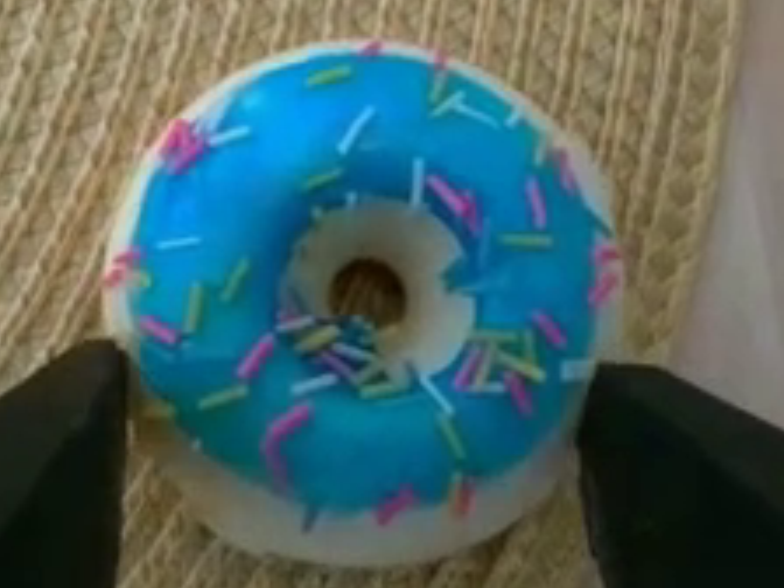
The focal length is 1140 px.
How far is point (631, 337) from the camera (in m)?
0.118
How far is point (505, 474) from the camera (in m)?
0.098
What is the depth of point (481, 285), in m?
0.099
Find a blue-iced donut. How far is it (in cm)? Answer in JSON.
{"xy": [358, 439], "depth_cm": 9.7}
